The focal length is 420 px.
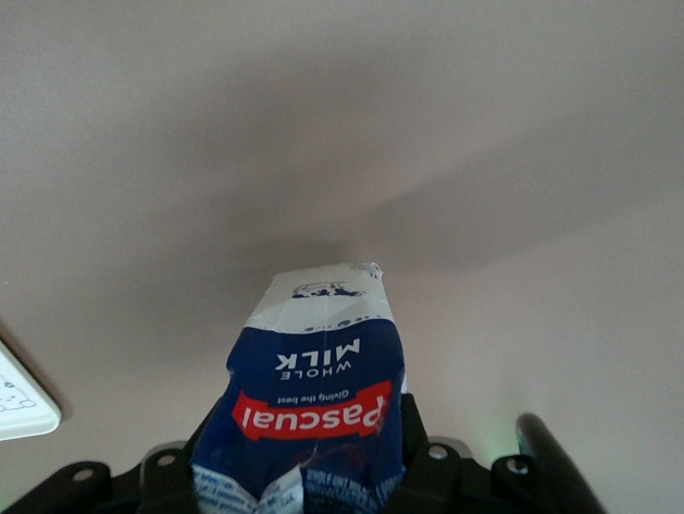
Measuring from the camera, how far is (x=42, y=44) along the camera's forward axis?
0.967ft

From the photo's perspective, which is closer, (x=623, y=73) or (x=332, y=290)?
(x=332, y=290)

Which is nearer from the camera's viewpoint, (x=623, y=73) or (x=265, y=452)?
(x=265, y=452)

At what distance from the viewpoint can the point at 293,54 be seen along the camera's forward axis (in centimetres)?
29.5

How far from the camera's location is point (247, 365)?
16.4cm

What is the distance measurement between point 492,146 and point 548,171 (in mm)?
53

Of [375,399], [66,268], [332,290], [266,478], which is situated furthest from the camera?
[66,268]

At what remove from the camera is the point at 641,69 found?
0.962 ft

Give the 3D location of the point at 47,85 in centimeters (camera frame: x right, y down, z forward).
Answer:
(-21.8, -12.7, 30.9)

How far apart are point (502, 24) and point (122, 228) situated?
13.45 inches

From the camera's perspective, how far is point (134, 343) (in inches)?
17.45

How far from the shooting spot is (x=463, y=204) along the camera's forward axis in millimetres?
350

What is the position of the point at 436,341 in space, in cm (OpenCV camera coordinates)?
(9.7, 8.7, 43.1)

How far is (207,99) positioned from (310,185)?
0.100 metres

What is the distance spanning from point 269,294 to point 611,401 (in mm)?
440

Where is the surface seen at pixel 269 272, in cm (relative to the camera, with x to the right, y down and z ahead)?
(-6.8, 1.5, 39.2)

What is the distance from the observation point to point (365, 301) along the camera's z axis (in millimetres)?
206

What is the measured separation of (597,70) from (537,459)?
28.2 cm

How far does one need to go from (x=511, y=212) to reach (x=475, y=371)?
18.9 cm

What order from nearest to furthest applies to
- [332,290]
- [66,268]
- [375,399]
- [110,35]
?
[375,399] < [332,290] < [110,35] < [66,268]

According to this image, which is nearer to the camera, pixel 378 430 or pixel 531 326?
pixel 378 430

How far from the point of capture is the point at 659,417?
48.5cm

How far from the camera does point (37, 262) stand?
39.2 centimetres
